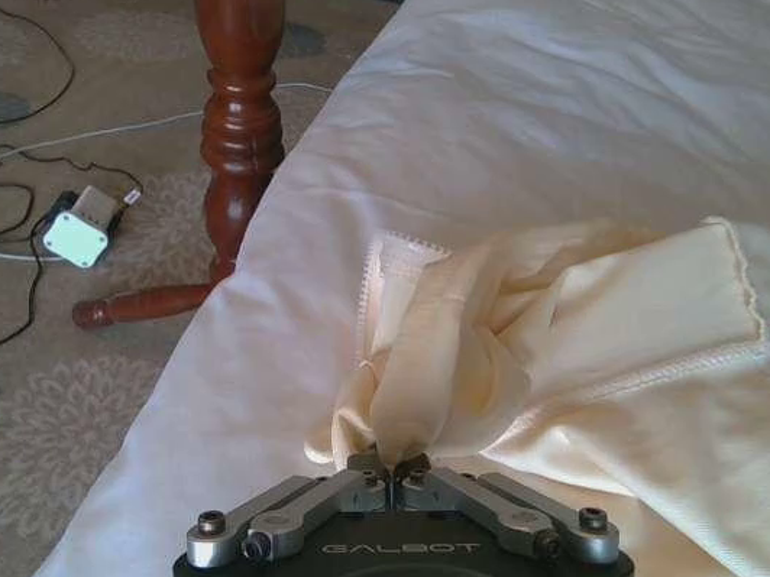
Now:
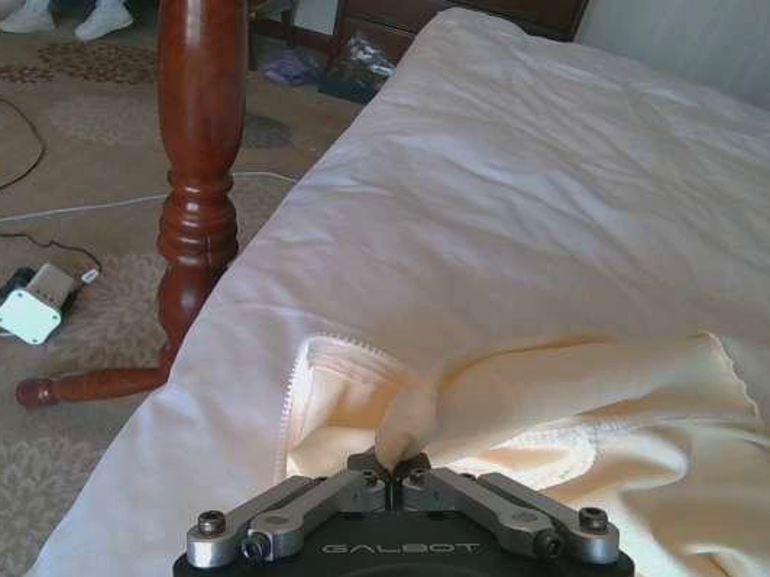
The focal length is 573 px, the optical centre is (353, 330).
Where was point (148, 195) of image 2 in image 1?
[183, 113]
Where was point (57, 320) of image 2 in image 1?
[104, 242]
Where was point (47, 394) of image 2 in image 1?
[101, 314]
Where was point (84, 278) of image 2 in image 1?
[127, 199]
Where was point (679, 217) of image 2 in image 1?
out of view
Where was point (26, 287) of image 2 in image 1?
[71, 209]
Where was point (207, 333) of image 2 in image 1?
[272, 220]
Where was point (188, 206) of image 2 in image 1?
[231, 106]
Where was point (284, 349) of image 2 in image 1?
[356, 232]
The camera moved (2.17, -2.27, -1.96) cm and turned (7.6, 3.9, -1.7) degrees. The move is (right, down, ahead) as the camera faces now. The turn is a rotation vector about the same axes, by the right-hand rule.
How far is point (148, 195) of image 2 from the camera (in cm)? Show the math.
In image 1: (183, 113)
Lens distortion: small
With the camera's turn undone = (183, 113) rotated by (-7.6, -3.9, 1.7) degrees = (153, 187)
Shift in y = 187 − 195 = -8 px, too small to triangulate
Depth ≈ 166.4 cm
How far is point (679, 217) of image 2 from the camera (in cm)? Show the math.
In image 1: out of view, so can't triangulate
Depth ≈ 64.5 cm
